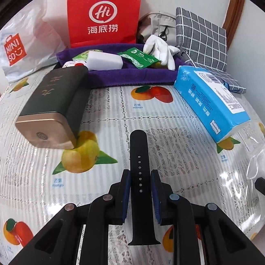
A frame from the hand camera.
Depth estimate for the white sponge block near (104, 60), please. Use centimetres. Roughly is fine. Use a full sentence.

Seen from the camera, the white sponge block near (104, 60) lies at a depth of 23 centimetres.

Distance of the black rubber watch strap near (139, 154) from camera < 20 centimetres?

yes

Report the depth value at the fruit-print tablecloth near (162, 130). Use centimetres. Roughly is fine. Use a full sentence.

The range from the camera to the fruit-print tablecloth near (162, 130) is 19 centimetres.

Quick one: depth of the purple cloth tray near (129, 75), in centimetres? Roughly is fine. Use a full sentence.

The purple cloth tray near (129, 75) is at a depth of 22 centimetres.

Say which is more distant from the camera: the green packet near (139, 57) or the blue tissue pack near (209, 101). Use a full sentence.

Of the pair the green packet near (139, 57) and the blue tissue pack near (209, 101), the one farther out is the green packet.

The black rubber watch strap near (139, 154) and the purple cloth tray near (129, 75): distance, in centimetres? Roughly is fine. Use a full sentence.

Measured point to point, the black rubber watch strap near (139, 154) and the purple cloth tray near (129, 75) are 16 centimetres apart.

